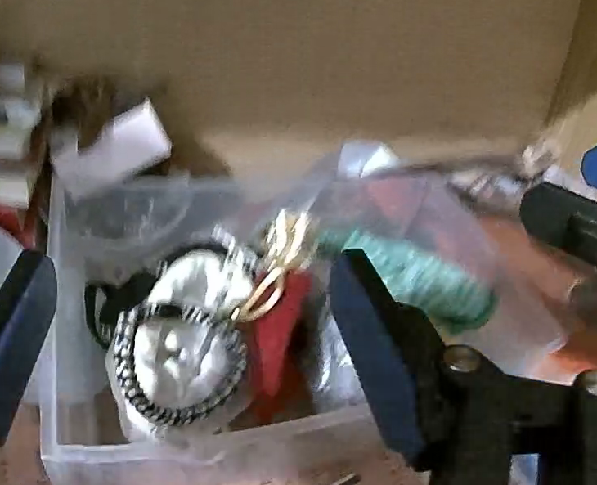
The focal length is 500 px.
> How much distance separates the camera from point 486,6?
~39.9 cm
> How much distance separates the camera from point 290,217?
~21.4 cm
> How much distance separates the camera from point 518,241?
~44.0 cm
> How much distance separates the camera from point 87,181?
~28.8 cm
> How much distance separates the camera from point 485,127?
~49.4 cm
